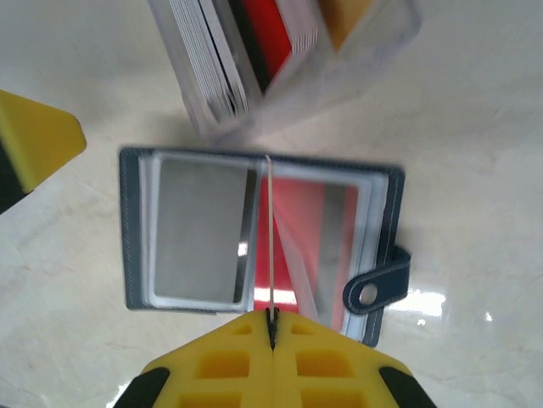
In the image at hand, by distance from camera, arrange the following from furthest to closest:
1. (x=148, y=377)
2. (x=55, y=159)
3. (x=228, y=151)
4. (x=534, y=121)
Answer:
(x=228, y=151), (x=534, y=121), (x=55, y=159), (x=148, y=377)

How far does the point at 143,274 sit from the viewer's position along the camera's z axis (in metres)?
0.205

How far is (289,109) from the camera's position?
18.7 centimetres

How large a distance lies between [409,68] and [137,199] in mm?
161

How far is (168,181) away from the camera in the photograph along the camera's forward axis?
0.187 metres

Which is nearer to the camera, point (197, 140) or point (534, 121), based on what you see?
point (534, 121)

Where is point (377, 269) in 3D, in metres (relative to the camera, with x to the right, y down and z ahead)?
(0.052, 0.031, 0.158)

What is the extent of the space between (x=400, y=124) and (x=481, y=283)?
9.3cm

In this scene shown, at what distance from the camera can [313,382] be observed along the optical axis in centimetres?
5.9

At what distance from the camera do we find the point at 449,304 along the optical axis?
0.179m

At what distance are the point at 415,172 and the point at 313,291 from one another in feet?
0.293

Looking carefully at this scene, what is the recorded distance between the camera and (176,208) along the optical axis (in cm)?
19.1

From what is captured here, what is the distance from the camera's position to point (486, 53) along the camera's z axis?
0.153 meters

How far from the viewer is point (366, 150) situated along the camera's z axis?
17.8 centimetres

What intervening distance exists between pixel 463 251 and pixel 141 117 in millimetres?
208

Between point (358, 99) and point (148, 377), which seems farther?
point (358, 99)

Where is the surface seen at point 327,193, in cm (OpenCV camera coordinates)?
(3.4, -0.7, 18.8)

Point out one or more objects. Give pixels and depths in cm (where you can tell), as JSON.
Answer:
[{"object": "thin yellow-orange card", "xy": [270, 238]}, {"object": "red card", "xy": [297, 212], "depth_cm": 19.3}, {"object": "grey card", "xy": [200, 230], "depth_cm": 19.7}]
